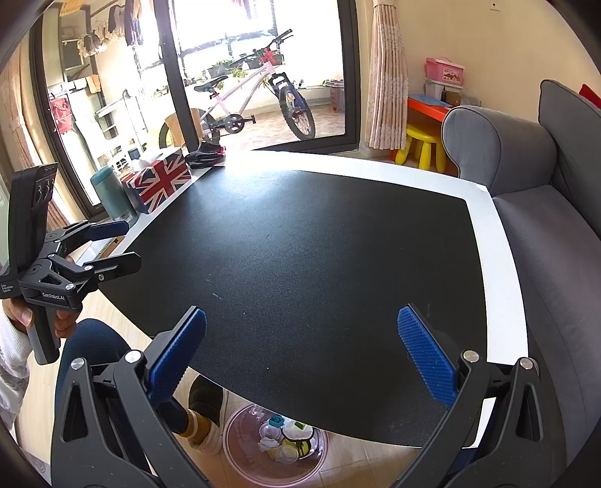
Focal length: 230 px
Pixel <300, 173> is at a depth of 505 mm.
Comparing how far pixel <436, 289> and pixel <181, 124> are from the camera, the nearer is pixel <436, 289>.
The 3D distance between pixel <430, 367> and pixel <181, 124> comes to 1532 mm.
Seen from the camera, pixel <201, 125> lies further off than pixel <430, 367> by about 1326 mm.
